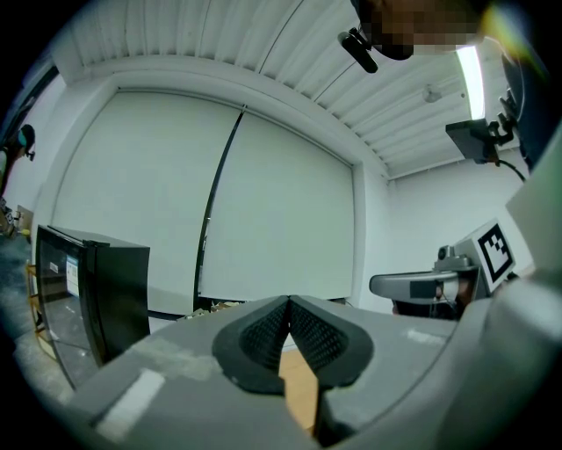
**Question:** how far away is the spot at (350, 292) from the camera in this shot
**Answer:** approx. 1.544 m

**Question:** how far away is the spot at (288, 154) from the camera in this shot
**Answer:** approx. 1.388 m

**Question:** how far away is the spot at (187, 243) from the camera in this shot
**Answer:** approx. 0.874 m

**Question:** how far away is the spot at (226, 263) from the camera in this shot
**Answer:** approx. 1.049 m

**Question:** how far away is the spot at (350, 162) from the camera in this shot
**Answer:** approx. 1.875 m

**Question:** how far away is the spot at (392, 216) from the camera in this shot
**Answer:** approx. 2.102 m

